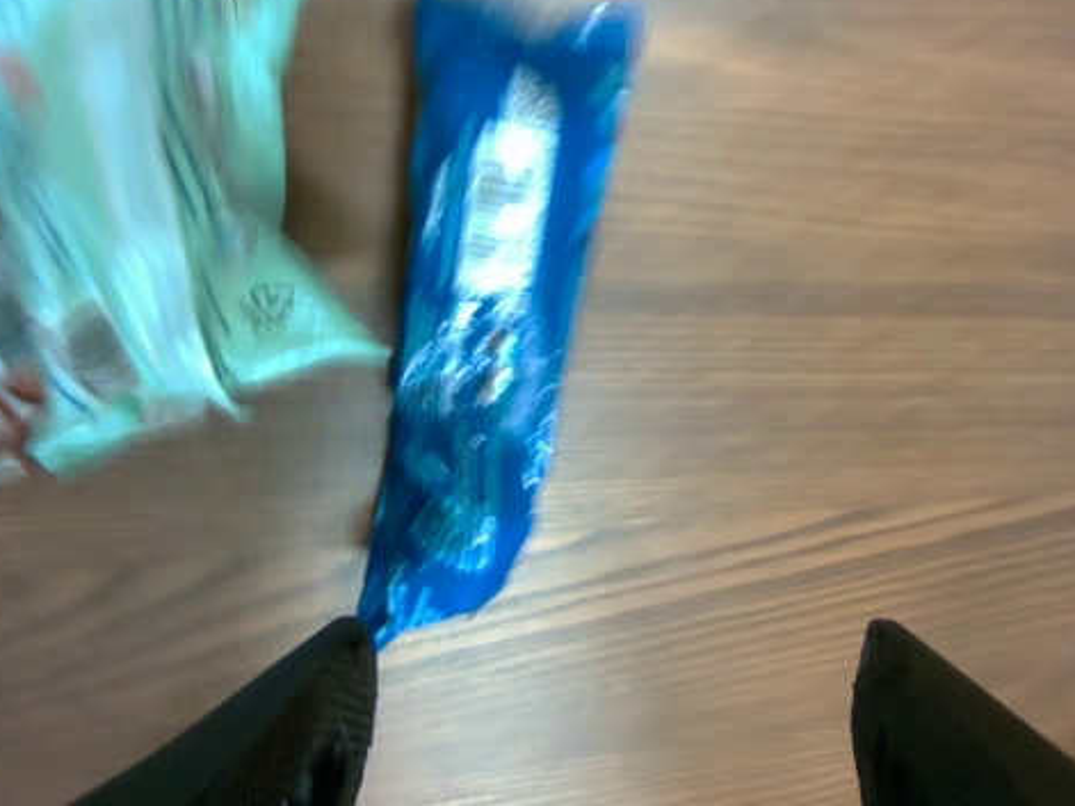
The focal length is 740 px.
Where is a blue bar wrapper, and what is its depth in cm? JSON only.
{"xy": [526, 90], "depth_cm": 16.1}
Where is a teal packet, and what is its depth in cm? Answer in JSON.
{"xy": [115, 74], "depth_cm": 12.8}
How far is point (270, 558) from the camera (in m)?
0.237
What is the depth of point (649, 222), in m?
0.216
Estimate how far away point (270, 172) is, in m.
0.170
